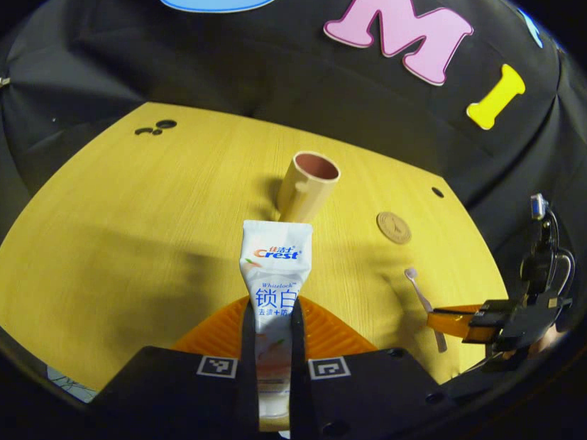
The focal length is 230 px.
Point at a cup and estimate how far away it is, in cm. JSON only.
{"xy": [307, 164], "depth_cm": 35.3}
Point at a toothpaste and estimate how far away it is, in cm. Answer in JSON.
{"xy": [275, 253], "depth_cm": 14.3}
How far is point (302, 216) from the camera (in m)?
0.356
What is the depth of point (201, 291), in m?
0.244
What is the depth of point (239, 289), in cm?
26.0
